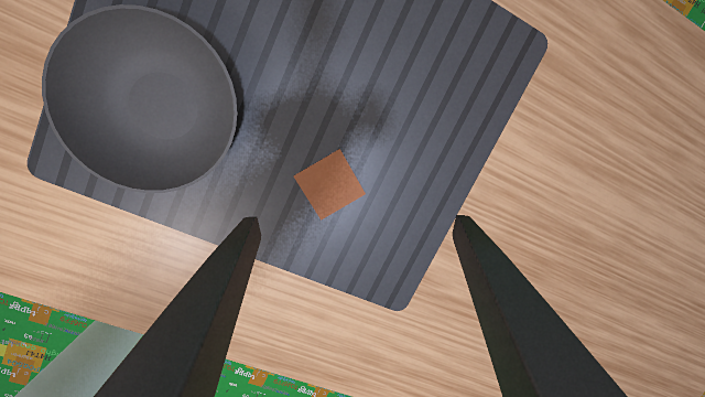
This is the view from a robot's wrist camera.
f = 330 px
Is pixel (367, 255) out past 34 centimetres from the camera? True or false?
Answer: true
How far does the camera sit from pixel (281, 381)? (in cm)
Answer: Estimated at 142.2 centimetres.
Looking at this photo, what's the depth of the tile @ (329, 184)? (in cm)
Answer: It's roughly 39.8 centimetres from the lens.
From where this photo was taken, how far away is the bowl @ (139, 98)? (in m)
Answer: Approximately 0.350 metres.
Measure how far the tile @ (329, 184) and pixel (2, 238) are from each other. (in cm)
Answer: Around 37.0 centimetres.
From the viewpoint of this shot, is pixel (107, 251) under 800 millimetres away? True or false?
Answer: true
